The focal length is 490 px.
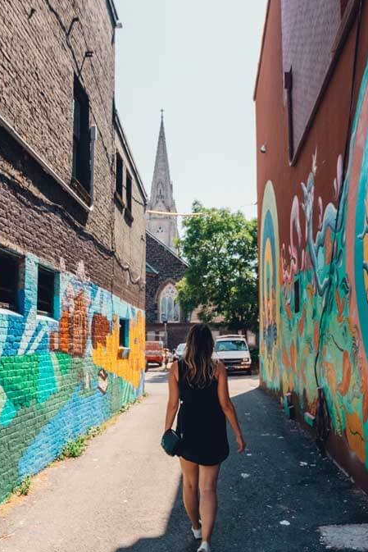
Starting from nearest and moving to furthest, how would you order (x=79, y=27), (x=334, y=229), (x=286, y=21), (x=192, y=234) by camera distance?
(x=334, y=229)
(x=79, y=27)
(x=286, y=21)
(x=192, y=234)

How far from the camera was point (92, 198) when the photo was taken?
9255mm

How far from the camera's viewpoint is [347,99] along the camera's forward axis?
6.03 metres

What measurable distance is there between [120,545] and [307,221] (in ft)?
20.2

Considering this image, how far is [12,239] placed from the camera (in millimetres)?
5711

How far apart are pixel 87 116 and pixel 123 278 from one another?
14.3 feet

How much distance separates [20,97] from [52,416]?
165 inches

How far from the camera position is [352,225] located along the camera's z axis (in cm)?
562

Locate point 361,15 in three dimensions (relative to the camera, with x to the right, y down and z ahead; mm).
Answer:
(1968, -2849, 5545)

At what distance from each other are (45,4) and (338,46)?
3.99 m

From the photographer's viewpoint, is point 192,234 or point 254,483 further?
point 192,234

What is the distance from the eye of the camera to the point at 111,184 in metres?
11.1

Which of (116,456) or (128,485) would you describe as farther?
(116,456)

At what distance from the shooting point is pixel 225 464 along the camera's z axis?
21.7ft

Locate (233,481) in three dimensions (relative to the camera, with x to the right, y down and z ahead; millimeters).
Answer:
(605, 2528, 5781)

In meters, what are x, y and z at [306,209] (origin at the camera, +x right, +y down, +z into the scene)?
(2.17, -1.16, 8.66)

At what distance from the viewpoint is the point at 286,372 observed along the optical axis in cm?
1105

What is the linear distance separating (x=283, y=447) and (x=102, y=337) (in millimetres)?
4322

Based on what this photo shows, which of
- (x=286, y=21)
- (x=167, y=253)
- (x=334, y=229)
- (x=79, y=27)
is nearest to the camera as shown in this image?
(x=334, y=229)

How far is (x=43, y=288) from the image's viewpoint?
7.00 meters

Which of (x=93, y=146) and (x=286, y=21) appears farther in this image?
(x=286, y=21)

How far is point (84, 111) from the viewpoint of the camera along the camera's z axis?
30.7 feet

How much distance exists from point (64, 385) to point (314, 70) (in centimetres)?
649
